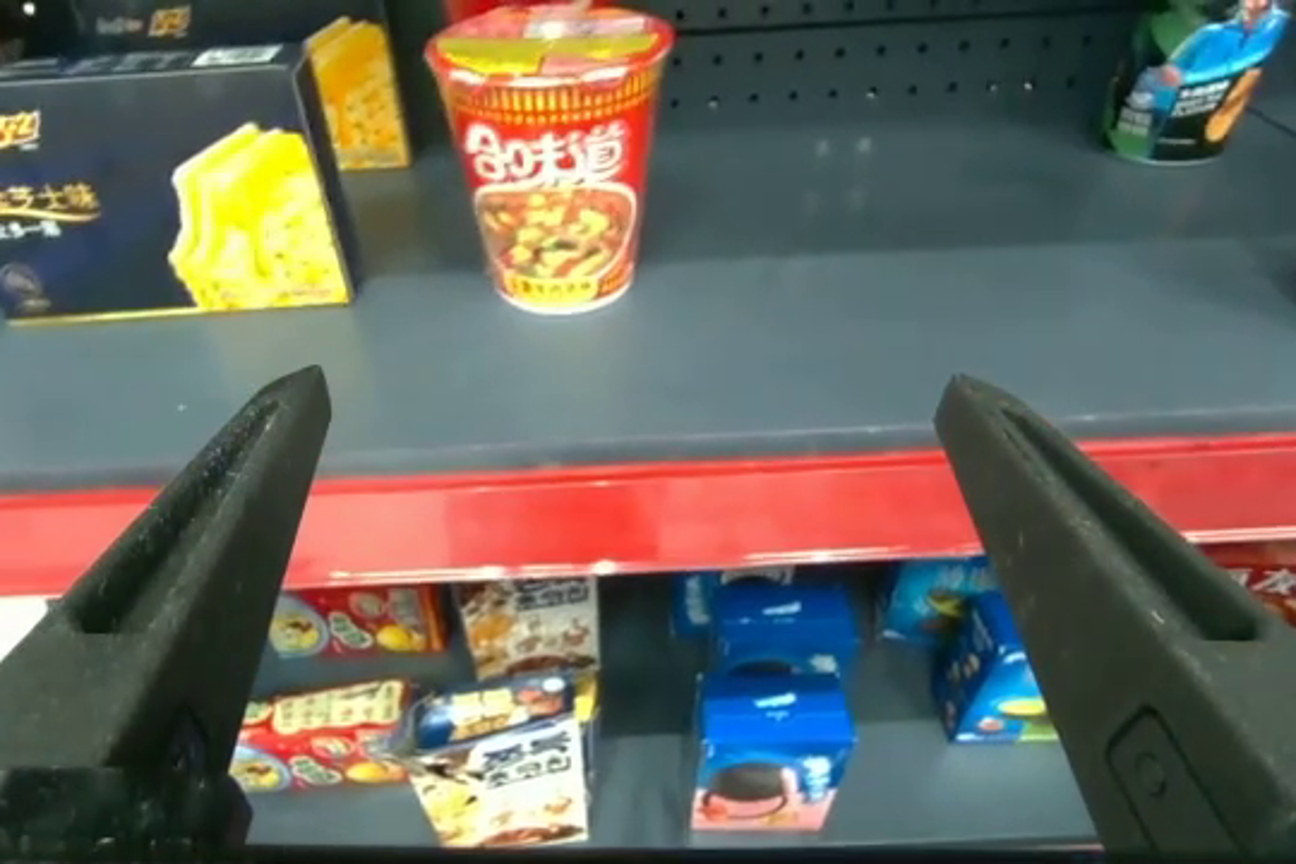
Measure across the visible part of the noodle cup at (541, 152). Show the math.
True span ≈ 7.4 cm
Edges: (457, 138), (646, 171)
Span in the image = √((646 − 457)² + (171 − 138)²) = 192 px
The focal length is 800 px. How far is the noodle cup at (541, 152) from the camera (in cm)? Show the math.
Distance = focal length × true span ÷ span in the image = 800 × 7.4 ÷ 192 = 30.8 cm
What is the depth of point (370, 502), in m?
0.281
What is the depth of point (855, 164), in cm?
45.2
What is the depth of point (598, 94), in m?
0.277
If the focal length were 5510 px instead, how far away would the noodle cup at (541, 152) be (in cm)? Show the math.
Distance = focal length × true span ÷ span in the image = 5510 × 7.4 ÷ 192 = 212.4 cm
